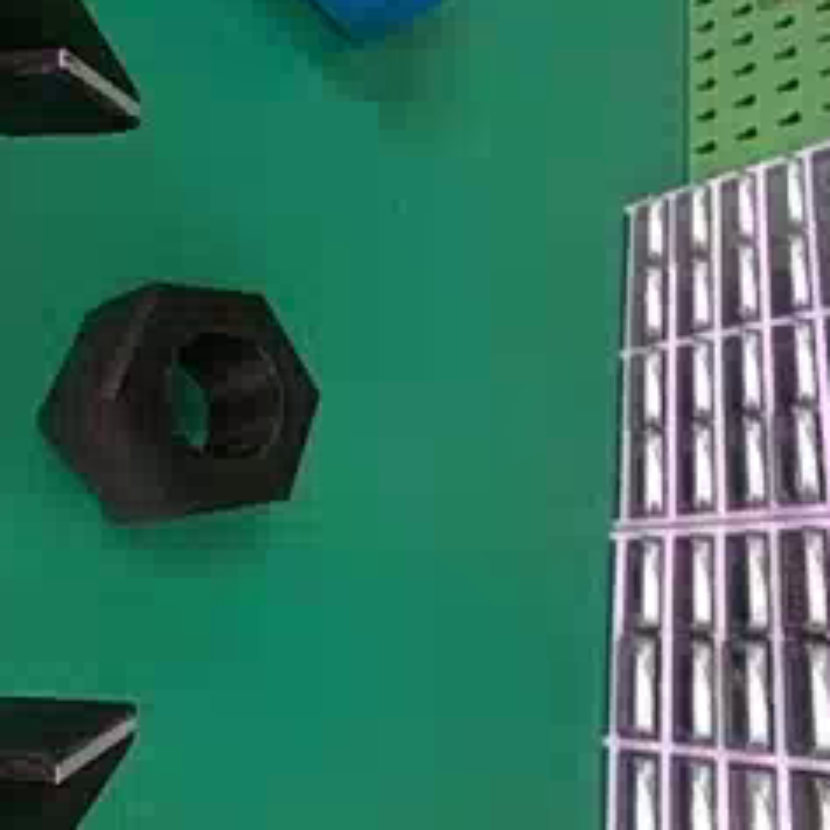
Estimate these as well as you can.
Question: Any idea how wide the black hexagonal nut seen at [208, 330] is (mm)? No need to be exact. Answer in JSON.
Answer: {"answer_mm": 102}

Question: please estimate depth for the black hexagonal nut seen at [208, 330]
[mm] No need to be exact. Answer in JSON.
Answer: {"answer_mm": 288}

